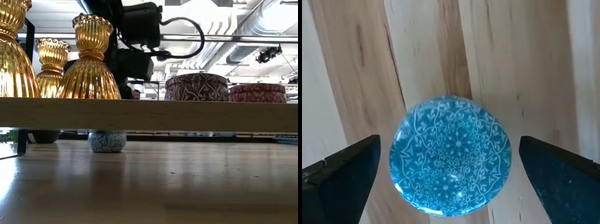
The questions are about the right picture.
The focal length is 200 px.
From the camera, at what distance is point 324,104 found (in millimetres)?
126

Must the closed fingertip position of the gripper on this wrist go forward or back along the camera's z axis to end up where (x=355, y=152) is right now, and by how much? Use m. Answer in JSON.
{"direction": "back", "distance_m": 0.029}

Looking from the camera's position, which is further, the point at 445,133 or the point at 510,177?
the point at 510,177

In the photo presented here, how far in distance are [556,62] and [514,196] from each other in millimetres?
101

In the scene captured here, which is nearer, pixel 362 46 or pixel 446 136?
pixel 446 136

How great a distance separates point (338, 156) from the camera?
0.07m

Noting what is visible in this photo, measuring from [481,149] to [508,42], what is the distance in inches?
2.98

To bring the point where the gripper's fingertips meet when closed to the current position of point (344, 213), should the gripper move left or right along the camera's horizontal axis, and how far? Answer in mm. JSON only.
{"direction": "left", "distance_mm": 39}

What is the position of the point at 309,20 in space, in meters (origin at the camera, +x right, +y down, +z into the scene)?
(-0.087, -0.056, 0.116)

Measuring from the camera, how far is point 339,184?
0.214ft

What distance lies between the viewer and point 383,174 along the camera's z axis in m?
0.14

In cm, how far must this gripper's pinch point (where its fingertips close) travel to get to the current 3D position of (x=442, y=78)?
4.8

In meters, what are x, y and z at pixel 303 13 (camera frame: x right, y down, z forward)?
(-0.090, -0.060, 0.115)

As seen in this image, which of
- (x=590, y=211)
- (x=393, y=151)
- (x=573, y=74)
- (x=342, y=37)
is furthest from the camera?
(x=573, y=74)

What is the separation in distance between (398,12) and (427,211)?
0.12 metres

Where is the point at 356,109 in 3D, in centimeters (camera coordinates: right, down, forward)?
(-6.3, -0.1, 12.9)

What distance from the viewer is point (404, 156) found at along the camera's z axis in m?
0.09

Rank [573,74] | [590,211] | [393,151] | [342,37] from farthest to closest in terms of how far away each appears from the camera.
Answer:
1. [573,74]
2. [342,37]
3. [393,151]
4. [590,211]

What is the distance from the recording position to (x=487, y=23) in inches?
5.12

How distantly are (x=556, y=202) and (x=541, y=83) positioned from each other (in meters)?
0.08

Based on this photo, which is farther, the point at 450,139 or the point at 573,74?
the point at 573,74

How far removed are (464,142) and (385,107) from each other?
0.06 meters

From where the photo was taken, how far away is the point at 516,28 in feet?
0.44

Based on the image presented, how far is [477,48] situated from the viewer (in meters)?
0.13

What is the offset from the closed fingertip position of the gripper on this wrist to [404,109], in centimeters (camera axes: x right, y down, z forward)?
(-3.1, -2.2, 2.3)

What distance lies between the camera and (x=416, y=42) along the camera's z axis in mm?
127

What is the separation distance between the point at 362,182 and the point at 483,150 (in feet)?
0.19
